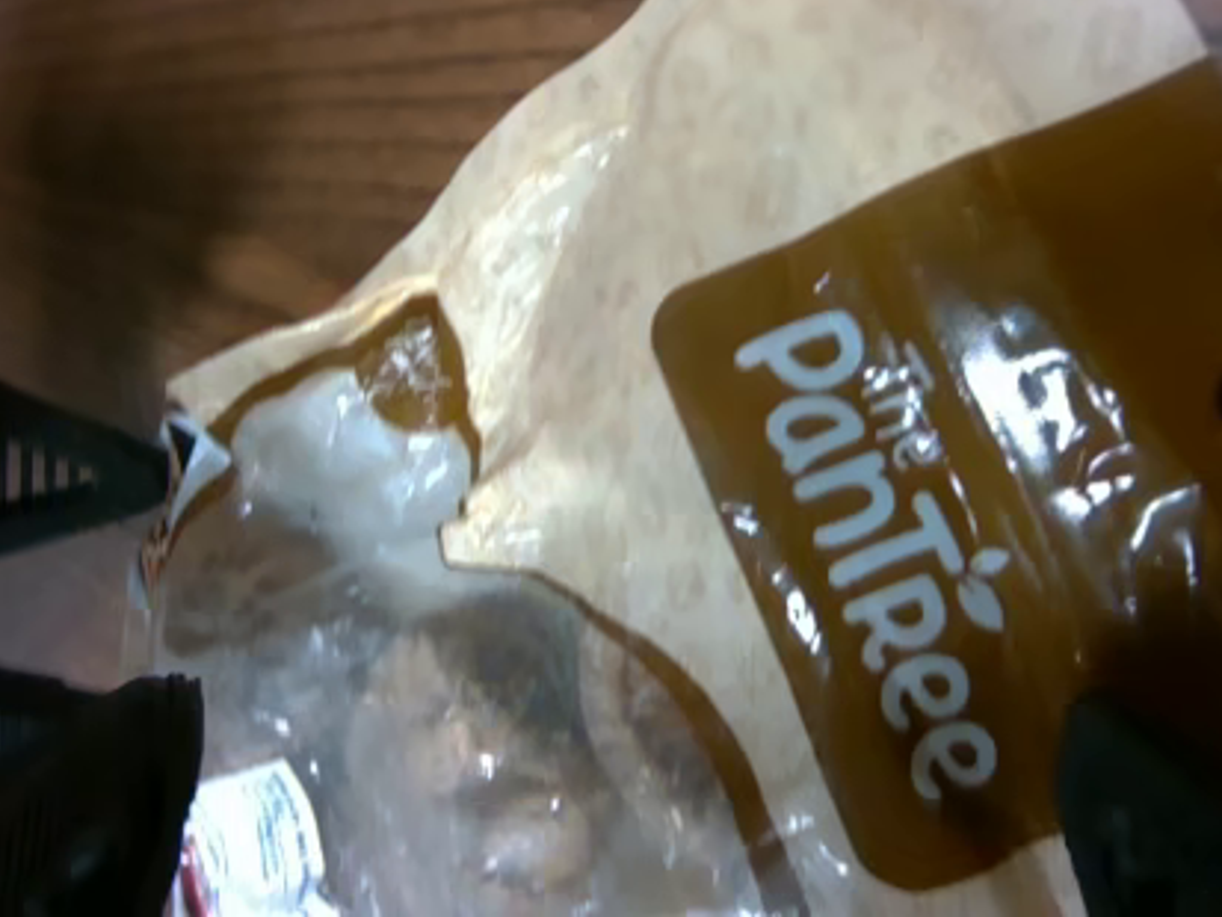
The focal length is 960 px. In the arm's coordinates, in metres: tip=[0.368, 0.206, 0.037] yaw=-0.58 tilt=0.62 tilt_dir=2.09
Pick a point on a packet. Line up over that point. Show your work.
Packet: at (853, 338)
Where the gripper would land: (760, 629)
Offset right in the image ≈ 0.008 m
Offset up in the image ≈ 0.037 m
Image right, in the arm's axes = (cos(yaw), sin(yaw)) = (cos(-0.58), sin(-0.58)) = (0.836, -0.548)
Image up, in the arm's axes = (-sin(yaw), cos(yaw)) = (0.548, 0.836)
Move = offset right × image right + offset up × image up = 0.008 × (0.836, -0.548) + 0.037 × (0.548, 0.836) = (0.027, 0.027) m
Target = tip + move = (0.368, 0.206) + (0.027, 0.027) = (0.395, 0.233) m
Length of the move = √(0.027² + 0.027²) = 0.038 m
Lined up before the move (within 0.02 m)? 0.038 ≥ 0.02, so no
